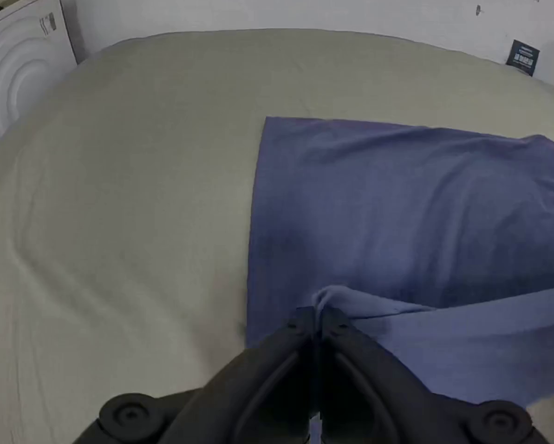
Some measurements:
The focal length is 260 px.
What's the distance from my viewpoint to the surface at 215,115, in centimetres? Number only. 36.6
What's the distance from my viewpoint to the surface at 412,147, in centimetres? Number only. 30.1
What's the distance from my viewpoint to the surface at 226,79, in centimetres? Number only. 44.3
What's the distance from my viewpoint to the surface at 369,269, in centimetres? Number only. 21.5
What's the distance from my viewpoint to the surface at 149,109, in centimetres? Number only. 39.7
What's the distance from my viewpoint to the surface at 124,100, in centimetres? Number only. 43.1
